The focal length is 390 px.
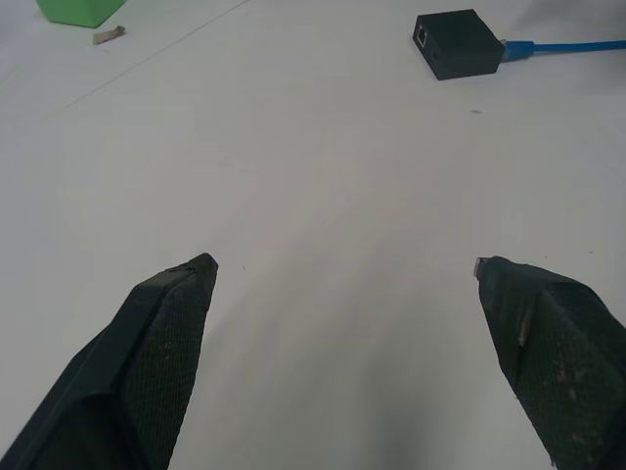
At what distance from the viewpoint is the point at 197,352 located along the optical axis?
0.088 meters

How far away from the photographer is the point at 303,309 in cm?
17.0

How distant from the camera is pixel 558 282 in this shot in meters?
0.074

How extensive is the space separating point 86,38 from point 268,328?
30.3cm

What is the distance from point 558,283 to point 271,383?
0.341ft

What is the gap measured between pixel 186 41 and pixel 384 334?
0.279 m

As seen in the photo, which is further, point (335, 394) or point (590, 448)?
point (335, 394)

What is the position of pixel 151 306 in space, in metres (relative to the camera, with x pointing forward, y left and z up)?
(0.070, 0.029, -0.013)

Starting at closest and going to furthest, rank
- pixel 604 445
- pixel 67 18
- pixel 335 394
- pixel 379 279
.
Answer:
pixel 604 445
pixel 335 394
pixel 379 279
pixel 67 18

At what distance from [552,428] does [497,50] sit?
0.852 feet

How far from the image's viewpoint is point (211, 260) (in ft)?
0.340

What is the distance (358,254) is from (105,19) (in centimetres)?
31.6

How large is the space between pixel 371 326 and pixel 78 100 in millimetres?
257

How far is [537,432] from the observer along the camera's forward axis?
7.5 centimetres

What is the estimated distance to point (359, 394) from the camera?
14.4cm

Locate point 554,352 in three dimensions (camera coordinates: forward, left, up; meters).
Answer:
(0.069, -0.043, -0.021)

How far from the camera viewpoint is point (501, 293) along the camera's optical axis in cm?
8.8

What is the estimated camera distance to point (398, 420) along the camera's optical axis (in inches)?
5.28

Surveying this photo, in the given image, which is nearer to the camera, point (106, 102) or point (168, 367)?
point (168, 367)

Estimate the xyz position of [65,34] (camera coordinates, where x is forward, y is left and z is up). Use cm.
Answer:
(31.7, 20.8, 16.9)

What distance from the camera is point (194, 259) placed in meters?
0.101

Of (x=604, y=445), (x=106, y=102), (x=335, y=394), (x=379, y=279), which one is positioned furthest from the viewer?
(x=106, y=102)

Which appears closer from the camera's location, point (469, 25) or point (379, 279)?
point (379, 279)
